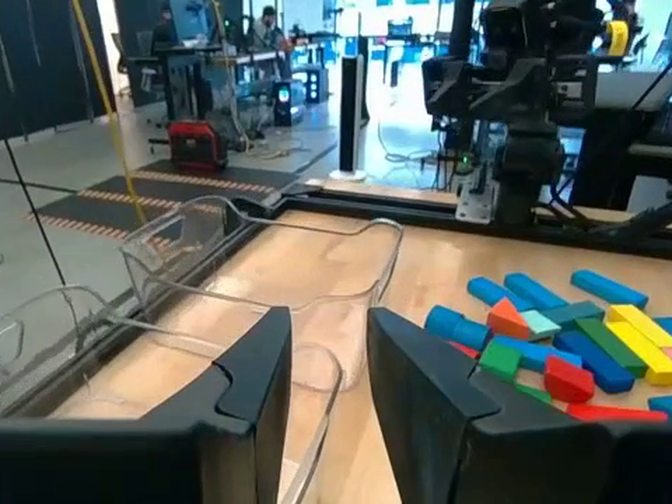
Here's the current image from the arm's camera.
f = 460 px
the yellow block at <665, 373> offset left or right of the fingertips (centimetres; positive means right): 31.4
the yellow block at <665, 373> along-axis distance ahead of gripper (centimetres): 23.1
